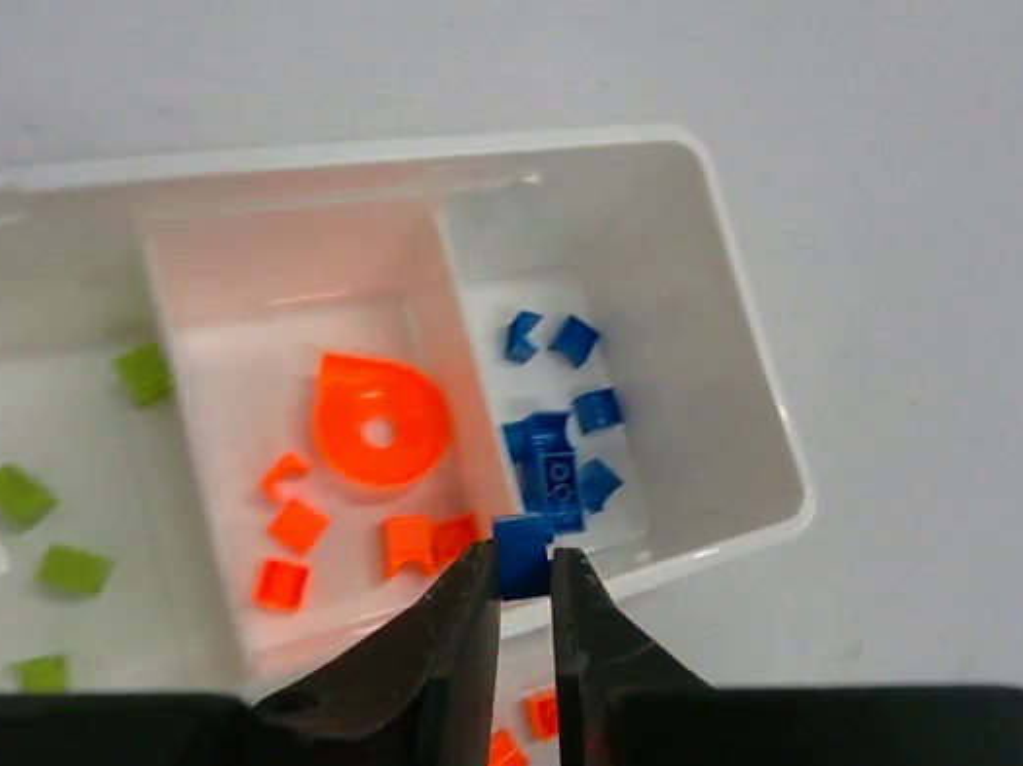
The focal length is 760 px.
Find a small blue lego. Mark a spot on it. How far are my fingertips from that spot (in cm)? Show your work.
Where the fingertips would meet: at (537, 562), depth: about 14.9 cm
Small blue lego: at (521, 349), depth: about 30.5 cm
Forward = object depth - fingertip depth = 30.5 - 14.9 = 15.6 cm
Right of the fingertips: about -1.3 cm
Down from the fingertips: about -6.8 cm
Straight-line distance = sqrt(forward^2 + right^2 + down^2) = sqrt(15.6^2 + (-1.3)^2 + (-6.8)^2) = 17.1 cm
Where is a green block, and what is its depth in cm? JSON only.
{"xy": [14, 496], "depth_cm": 23.7}
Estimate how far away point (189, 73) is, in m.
0.29
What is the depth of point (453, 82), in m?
0.33
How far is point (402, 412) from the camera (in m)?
0.27
